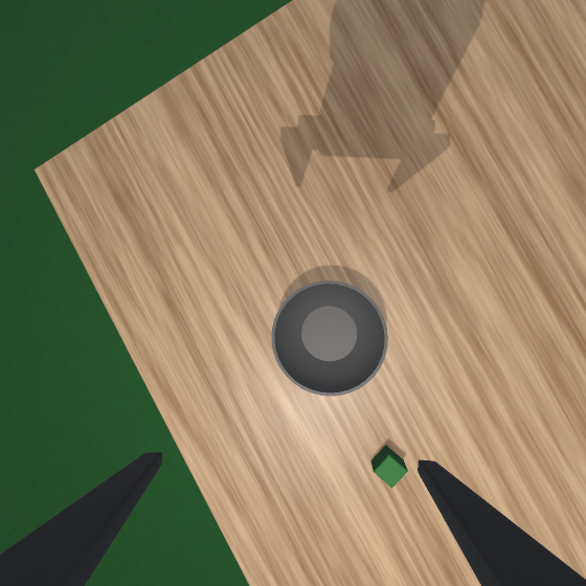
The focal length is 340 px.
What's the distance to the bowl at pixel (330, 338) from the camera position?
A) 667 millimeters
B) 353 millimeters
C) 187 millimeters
B)
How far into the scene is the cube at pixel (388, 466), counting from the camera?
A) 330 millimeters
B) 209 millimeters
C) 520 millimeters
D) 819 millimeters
A)
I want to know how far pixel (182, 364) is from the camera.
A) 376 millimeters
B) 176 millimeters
A)
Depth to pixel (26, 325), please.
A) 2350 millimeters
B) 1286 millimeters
B)
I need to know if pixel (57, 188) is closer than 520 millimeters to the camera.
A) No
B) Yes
B)
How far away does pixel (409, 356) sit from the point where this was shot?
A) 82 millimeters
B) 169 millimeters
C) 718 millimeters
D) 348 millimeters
D)
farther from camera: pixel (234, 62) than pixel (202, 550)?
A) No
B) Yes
A)
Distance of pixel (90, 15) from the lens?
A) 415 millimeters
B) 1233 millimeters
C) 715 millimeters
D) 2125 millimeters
B)
